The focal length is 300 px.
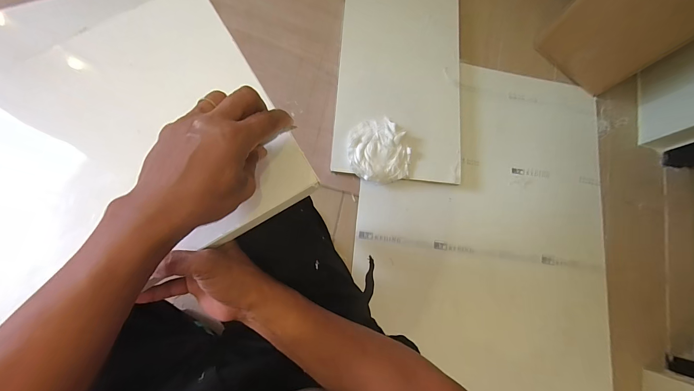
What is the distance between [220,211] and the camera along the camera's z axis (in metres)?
0.26

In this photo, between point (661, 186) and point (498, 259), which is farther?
point (661, 186)

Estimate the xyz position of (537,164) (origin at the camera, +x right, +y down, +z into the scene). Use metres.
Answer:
(0.581, -0.094, 0.912)

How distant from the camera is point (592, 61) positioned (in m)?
0.91

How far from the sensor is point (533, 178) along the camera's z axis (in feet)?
2.96

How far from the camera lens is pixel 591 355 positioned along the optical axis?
81.1 cm

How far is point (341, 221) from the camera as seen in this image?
832 mm

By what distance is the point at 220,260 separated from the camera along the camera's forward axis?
0.971 feet

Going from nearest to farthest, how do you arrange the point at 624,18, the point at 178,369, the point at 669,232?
the point at 178,369 → the point at 624,18 → the point at 669,232

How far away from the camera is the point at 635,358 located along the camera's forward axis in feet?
3.01

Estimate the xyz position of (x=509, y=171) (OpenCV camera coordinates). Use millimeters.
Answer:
(500, -74, 918)

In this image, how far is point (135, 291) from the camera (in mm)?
236

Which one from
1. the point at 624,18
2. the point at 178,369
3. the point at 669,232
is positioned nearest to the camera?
the point at 178,369

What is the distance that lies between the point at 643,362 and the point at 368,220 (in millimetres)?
942

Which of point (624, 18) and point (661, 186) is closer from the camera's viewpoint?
point (624, 18)

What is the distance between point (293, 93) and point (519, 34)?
0.77 m

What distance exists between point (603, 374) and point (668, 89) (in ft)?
2.90

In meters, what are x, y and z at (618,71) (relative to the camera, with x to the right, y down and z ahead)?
(0.817, -0.374, 0.899)

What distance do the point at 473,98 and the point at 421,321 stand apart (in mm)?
704

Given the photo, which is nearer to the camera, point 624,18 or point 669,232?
point 624,18

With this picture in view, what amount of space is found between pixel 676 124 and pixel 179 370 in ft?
4.61

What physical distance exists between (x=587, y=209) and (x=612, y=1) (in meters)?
0.57

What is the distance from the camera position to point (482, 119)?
3.074ft
